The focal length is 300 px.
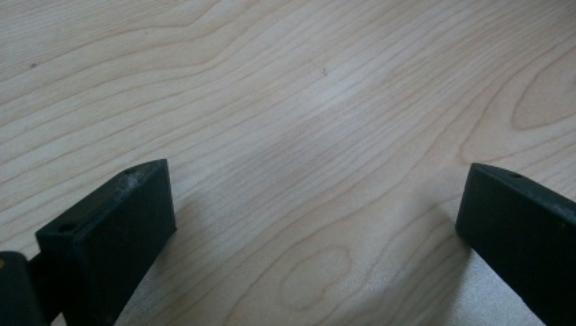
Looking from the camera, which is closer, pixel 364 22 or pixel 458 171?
pixel 458 171

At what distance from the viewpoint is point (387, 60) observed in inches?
4.96

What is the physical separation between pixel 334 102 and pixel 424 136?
0.036 metres

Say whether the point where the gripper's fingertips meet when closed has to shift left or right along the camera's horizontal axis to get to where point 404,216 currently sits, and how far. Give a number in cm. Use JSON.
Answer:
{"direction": "right", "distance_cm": 2.9}

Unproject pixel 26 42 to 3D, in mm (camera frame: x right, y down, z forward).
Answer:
(-115, -53, 129)

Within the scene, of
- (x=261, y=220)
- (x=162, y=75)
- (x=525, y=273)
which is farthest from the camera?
(x=162, y=75)

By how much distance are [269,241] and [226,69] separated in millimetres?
73

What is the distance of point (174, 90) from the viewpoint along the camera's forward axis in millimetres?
118

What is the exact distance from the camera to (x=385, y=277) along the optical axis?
0.090 metres

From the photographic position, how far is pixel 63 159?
0.346ft

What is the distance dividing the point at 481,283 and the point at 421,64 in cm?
8.7

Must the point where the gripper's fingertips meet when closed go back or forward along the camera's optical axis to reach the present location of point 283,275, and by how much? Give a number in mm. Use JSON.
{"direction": "back", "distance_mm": 24}

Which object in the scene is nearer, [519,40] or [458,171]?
[458,171]

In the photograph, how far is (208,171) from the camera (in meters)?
0.104

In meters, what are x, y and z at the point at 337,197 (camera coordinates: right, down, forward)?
(0.017, 0.012, 0.100)

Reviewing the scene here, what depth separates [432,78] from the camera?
0.122m

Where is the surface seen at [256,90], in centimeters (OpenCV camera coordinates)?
(-1.3, -2.9, 11.9)

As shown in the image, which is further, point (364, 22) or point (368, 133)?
point (364, 22)

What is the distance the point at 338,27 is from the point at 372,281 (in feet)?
0.352

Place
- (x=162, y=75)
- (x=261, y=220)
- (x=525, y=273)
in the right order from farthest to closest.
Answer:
(x=162, y=75), (x=261, y=220), (x=525, y=273)

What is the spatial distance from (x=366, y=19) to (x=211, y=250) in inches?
4.72

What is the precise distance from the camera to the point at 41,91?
0.118 metres

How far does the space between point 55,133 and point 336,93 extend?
0.356 feet

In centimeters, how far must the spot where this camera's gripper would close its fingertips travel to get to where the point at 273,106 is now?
3.3

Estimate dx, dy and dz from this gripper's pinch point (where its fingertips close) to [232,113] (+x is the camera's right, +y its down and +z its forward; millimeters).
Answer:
(-31, -27, 1)

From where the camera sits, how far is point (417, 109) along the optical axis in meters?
0.116

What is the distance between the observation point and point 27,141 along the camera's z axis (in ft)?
0.356
